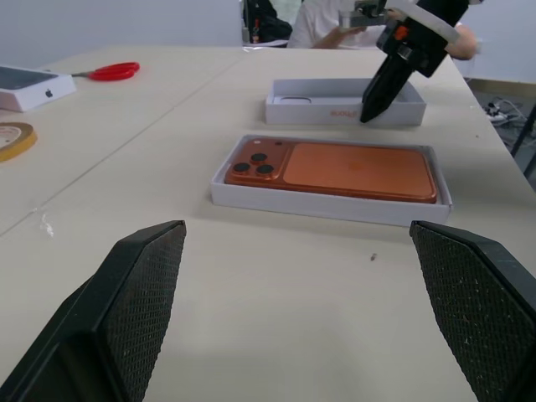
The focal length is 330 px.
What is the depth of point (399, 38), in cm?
30.2
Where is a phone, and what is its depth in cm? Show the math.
Position in the image: (386, 173)
Edges: (234, 159), (432, 178)
Apparent size = sqrt((432 - 234)^2 + (178 - 159)^2) = 199 px
Physical size: about 15.3 cm
Distance from the camera = focal length * physical size / apparent size = 330 * 15.3 / 199 = 25.4 cm
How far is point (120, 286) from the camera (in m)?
0.063
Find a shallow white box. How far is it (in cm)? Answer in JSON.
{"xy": [18, 100], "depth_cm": 44.0}
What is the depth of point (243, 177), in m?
0.249
